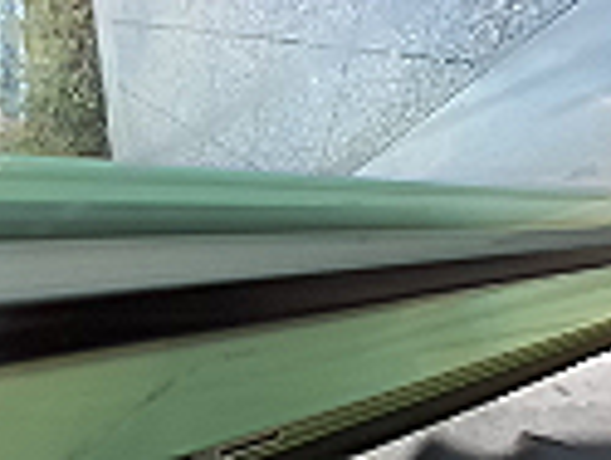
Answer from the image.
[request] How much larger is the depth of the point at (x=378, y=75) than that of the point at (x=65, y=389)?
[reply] 130.8 cm
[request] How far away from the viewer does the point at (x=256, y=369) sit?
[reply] 15.1 cm
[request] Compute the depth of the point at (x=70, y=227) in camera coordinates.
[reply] 14.8 cm
